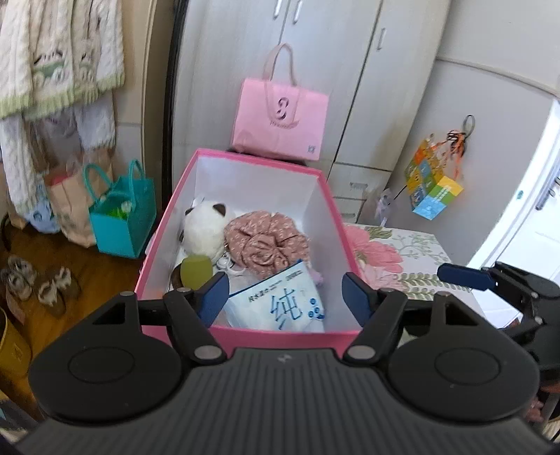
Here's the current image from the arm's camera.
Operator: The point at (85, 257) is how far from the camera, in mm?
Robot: around 984 millimetres
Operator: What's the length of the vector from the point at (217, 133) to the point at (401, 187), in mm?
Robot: around 881 millimetres
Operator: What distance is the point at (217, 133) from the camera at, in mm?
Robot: around 969 millimetres
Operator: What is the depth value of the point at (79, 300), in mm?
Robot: around 817 millimetres
